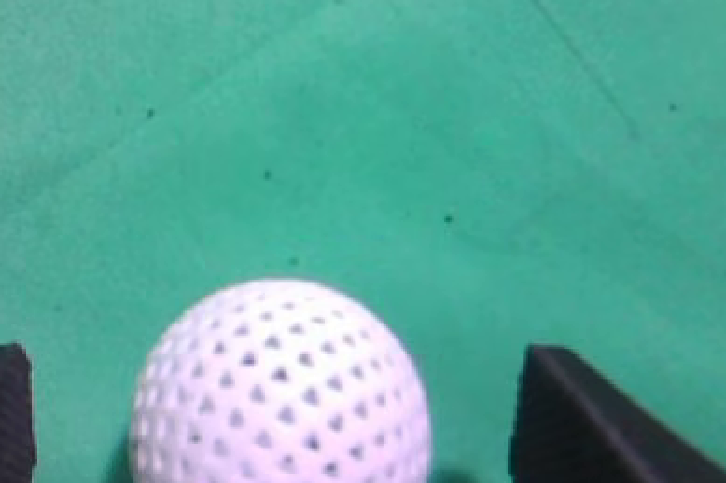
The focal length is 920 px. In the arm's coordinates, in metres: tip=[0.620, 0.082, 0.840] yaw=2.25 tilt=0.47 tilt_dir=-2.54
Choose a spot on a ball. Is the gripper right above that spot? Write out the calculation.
Ball: at (279, 439)
Where the gripper would land: (282, 416)
Error right in the picture ≈ -0.002 m
Error up in the picture ≈ 0.000 m
Picture right, in the arm's axes = (cos(yaw), sin(yaw)) = (cos(2.25), sin(2.25)) = (-0.628, 0.778)
Picture up, in the arm's axes = (-sin(yaw), cos(yaw)) = (-0.778, -0.628)
Move = error right × picture right + error up × picture up = -0.002 × (-0.628, 0.778) + 0.000 × (-0.778, -0.628) = (0.001, -0.002) m
Goal = tip + move = (0.620, 0.082) + (0.001, -0.002) = (0.621, 0.080) m
Length of the move = √(0.001² + (-0.002)²) = 0.002 m
Lined up (within 0.02 m)? 0.002 < 0.02, so yes
